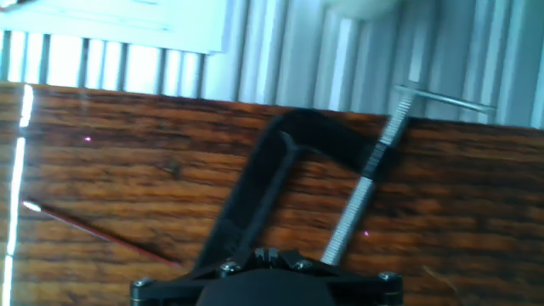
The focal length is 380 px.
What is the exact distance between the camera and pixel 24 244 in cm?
37.9

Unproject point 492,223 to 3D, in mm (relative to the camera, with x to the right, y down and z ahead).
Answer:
(222, 75, 393)

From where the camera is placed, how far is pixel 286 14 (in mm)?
401

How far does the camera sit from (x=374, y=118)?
1.270 feet

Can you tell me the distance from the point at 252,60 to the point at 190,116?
9.0 centimetres

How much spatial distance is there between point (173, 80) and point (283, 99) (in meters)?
0.118

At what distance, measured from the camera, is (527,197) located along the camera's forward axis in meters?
0.392

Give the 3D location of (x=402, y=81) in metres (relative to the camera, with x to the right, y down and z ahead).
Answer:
(0.135, -0.072, 0.405)

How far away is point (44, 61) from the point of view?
0.405m

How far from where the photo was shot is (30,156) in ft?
1.231

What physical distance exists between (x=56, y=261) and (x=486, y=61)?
48.5cm

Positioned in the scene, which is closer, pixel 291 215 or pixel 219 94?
pixel 291 215

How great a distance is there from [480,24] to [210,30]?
28.5cm

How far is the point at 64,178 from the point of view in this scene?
376mm

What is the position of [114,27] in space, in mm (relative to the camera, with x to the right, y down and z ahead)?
(-167, -127, 403)

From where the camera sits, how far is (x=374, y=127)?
1.266ft

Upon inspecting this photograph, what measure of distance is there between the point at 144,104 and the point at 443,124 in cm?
29.8

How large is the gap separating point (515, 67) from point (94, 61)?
17.53 inches

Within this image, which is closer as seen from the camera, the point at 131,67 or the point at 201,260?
the point at 201,260

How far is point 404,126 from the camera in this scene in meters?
0.388

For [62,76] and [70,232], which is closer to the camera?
[70,232]
